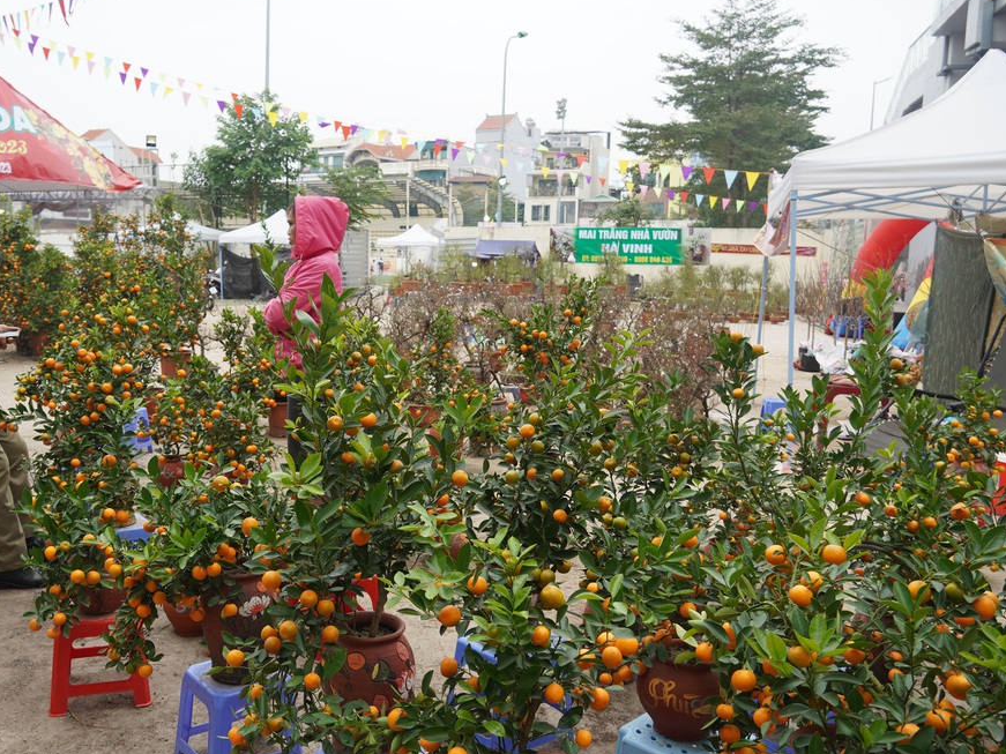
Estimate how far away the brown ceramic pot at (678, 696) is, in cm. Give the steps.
Opposite edges: (637, 692), (719, 692)
Actual size ≈ 20.6 cm
Size in the image = 719 - 637 = 82 px
Focal length ≈ 860 px
Distance from the camera = focal length * actual size / size in the image = 860 * 20.6 / 82 = 216.0 cm
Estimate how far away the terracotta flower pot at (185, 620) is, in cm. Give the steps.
Opposite edges: (167, 602), (185, 637)
Actual size ≈ 15.8 cm
Size in the image = sqrt((185 - 167)^2 + (637 - 602)^2) = 39 px
Distance from the camera = focal length * actual size / size in the image = 860 * 15.8 / 39 = 348.4 cm
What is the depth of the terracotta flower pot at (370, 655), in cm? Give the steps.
Opposite edges: (371, 611), (371, 705)
Actual size ≈ 23.3 cm
Size in the image = 705 - 611 = 94 px
Distance from the camera = focal length * actual size / size in the image = 860 * 23.3 / 94 = 213.2 cm
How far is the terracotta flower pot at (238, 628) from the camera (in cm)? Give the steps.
Opposite edges: (256, 574), (216, 681)
Actual size ≈ 33.9 cm
Size in the image = sqrt((256 - 216)^2 + (681 - 574)^2) = 114 px
Distance from the camera = focal length * actual size / size in the image = 860 * 33.9 / 114 = 255.7 cm
